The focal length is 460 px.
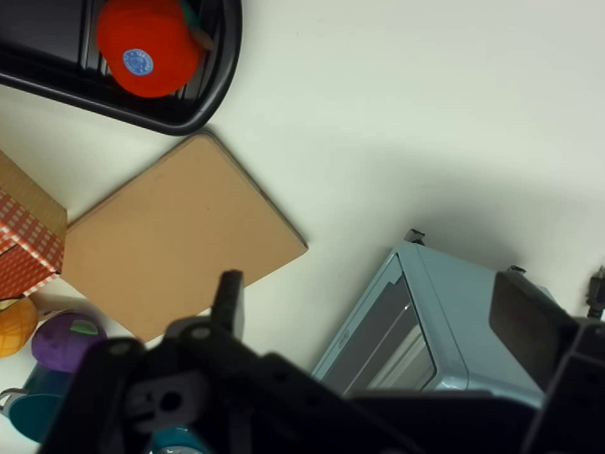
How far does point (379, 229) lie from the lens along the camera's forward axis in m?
0.502

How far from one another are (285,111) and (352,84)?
65mm

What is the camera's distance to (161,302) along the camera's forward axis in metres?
0.538

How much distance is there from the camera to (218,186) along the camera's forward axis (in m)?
0.454

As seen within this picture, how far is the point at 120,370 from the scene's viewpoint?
9.8 cm

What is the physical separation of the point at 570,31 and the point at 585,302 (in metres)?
0.321

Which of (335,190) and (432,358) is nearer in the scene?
(432,358)

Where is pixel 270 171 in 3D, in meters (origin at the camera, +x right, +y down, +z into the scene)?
(-0.033, -0.056, 0.460)

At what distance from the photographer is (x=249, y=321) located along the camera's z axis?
0.572 m

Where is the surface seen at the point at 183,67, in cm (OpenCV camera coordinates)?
(-9.0, -12.0, 34.4)

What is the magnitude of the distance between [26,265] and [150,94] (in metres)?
0.230

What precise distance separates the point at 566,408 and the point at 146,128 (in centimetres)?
39.0

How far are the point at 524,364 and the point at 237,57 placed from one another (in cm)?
32.1

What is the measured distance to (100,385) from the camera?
0.308ft

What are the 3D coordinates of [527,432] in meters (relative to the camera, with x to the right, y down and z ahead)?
(0.037, 0.034, 0.079)

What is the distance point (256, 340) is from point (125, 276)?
0.184 m

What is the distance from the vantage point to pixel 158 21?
1.034 ft

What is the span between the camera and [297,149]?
449mm

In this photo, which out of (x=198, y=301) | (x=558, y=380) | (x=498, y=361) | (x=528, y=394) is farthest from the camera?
(x=198, y=301)

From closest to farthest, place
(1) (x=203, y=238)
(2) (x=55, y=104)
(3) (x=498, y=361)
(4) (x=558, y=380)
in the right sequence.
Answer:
1. (4) (x=558, y=380)
2. (3) (x=498, y=361)
3. (2) (x=55, y=104)
4. (1) (x=203, y=238)

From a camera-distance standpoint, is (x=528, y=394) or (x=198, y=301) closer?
(x=528, y=394)

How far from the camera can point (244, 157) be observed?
0.451 m
